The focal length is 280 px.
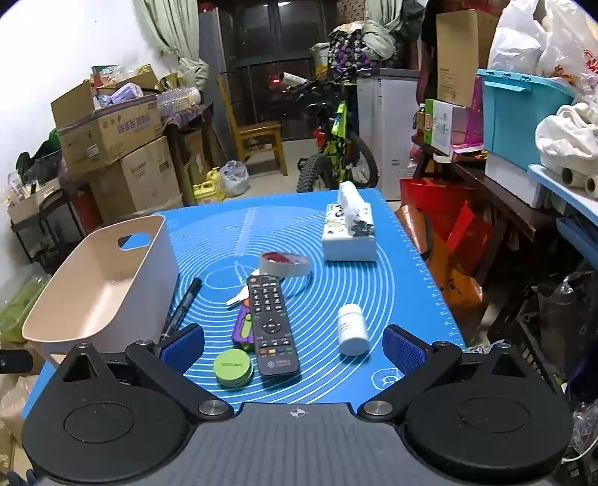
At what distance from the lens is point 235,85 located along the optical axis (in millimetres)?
2514

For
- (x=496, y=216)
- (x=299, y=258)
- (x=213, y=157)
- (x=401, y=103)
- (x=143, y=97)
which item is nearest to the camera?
(x=299, y=258)

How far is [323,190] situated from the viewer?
3.261 feet

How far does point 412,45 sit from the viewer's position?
1556mm

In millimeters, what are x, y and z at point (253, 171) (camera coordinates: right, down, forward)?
(-417, -850, 2471)

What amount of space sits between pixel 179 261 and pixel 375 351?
1.416ft

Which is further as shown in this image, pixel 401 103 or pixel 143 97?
pixel 401 103

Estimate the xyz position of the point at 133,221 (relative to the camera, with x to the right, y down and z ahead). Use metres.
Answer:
(-0.320, -0.081, 0.468)

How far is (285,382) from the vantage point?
1.030ft

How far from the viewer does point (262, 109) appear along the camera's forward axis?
3009mm

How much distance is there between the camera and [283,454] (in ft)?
0.14

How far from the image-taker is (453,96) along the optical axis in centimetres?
86.7

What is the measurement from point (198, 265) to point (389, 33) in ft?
6.91

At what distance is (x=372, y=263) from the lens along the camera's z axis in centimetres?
48.4

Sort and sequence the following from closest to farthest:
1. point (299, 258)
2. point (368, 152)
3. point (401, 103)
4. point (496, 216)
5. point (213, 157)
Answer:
1. point (299, 258)
2. point (496, 216)
3. point (401, 103)
4. point (368, 152)
5. point (213, 157)

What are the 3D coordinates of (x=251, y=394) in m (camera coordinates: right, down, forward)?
(-0.056, 0.156, 0.303)

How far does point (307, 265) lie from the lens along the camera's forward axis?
44.8cm

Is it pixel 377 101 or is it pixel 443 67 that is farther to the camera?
pixel 377 101

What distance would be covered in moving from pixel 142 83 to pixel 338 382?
4.981 feet

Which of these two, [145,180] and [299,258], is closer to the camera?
[299,258]

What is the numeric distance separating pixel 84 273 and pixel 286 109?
3.24m

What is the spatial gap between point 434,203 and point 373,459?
1.20 m

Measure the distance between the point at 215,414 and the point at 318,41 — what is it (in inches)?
139.90
